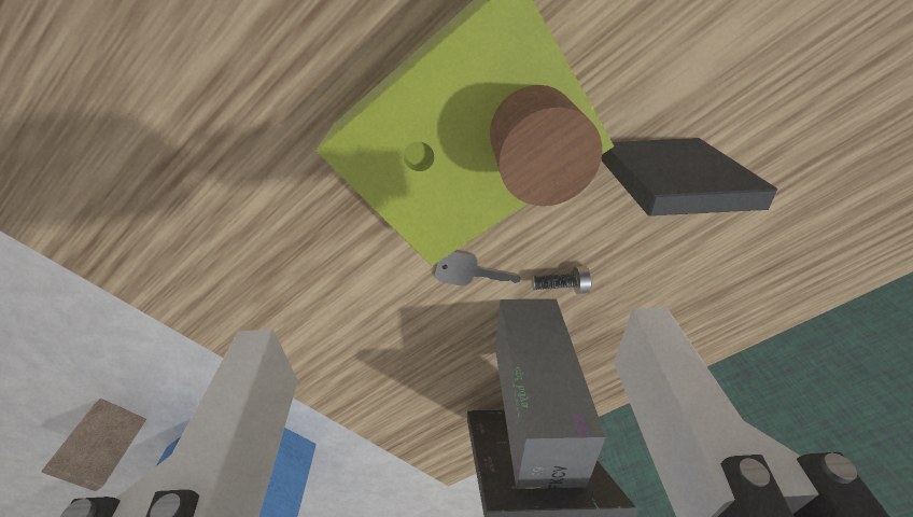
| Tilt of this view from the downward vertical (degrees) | 35 |
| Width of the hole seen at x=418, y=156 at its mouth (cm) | 1.5 |
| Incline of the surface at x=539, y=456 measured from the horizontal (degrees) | 0 |
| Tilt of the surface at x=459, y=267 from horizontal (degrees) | 0 |
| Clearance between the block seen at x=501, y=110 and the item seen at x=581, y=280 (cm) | 6.8 |
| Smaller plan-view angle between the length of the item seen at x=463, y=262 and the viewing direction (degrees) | 73 |
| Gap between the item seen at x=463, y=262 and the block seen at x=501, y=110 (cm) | 1.8 |
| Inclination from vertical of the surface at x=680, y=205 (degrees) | 90 |
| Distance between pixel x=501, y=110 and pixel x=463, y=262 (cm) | 12.1 |
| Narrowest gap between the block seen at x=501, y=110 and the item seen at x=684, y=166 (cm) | 1.7 |
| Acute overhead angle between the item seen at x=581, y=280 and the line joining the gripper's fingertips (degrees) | 1 |
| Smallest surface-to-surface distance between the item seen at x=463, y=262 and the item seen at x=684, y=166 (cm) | 9.2 |
